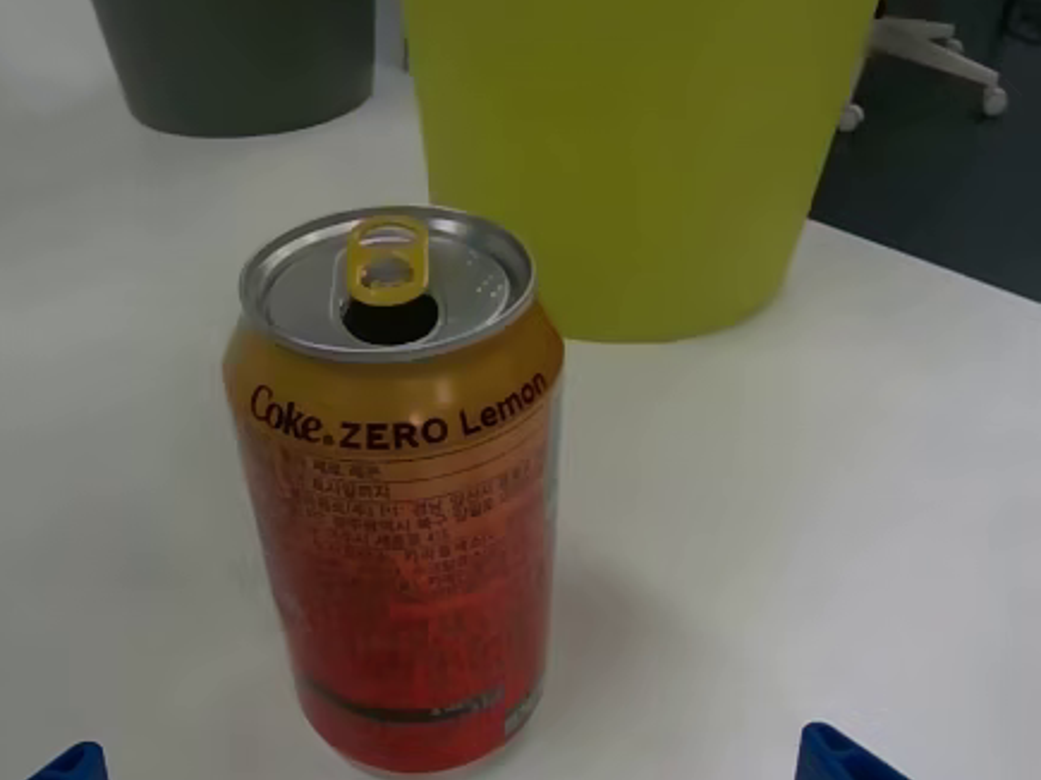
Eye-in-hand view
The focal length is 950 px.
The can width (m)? 0.062
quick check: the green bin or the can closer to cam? can
